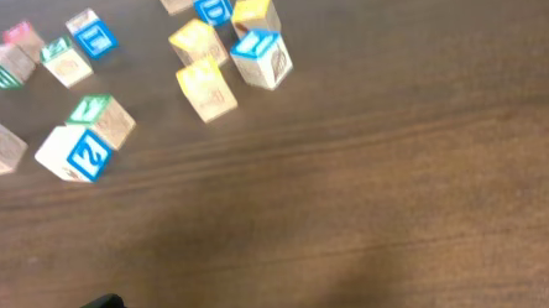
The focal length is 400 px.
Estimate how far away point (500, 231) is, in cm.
20.5
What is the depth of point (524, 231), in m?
0.20
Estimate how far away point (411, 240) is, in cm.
21.4
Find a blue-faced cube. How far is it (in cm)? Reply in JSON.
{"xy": [88, 30], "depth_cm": 39.2}
